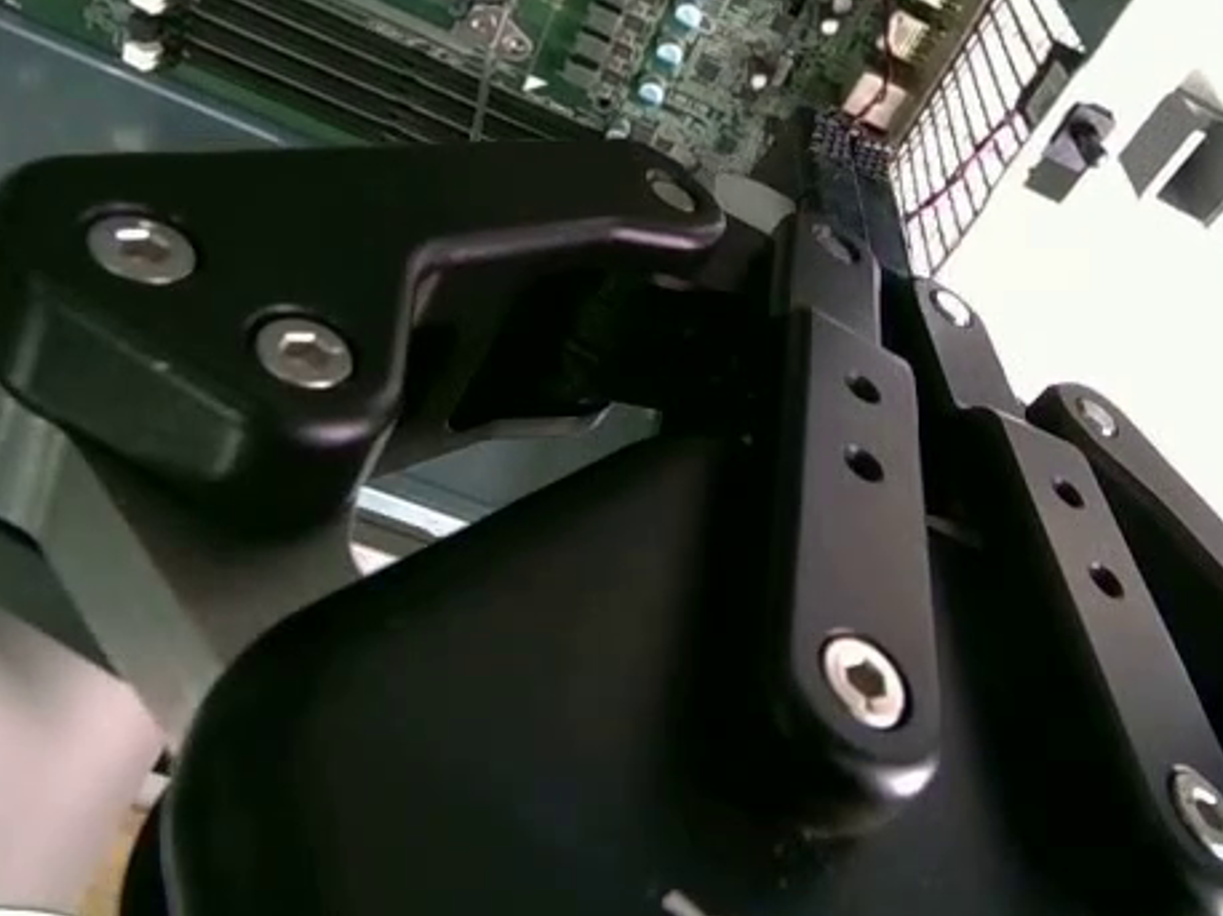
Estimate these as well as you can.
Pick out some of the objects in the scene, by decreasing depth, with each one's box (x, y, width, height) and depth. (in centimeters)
- black RAM slot: [192, 3, 350, 136]; 35.5 cm
- black RAM slot: [184, 16, 286, 123]; 35.0 cm
- black RAM slot: [182, 43, 251, 101]; 35.0 cm

